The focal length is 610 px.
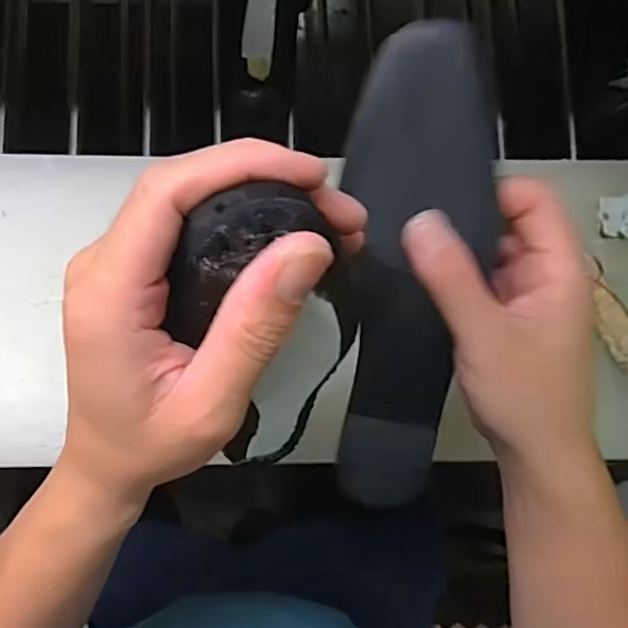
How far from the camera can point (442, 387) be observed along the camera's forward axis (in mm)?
355

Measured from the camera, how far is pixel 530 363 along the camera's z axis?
1.038 ft

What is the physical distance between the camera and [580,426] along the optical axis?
326 mm

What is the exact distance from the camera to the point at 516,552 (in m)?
0.372

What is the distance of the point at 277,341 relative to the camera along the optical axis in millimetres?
198

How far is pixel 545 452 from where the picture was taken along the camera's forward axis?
0.323 m

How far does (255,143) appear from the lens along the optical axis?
0.651 ft

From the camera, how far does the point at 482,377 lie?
0.320 meters

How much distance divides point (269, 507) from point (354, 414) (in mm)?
239

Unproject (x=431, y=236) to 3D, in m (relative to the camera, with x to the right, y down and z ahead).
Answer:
(0.051, -0.034, 0.316)

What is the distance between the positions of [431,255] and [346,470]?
14.2cm

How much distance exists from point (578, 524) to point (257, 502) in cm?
30.4

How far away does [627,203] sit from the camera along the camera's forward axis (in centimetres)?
53.9

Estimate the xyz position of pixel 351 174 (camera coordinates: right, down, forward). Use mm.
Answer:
(14, -67, 325)

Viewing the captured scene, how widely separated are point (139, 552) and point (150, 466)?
343mm

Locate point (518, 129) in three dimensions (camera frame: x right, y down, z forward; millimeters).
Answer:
(186, -172, 668)
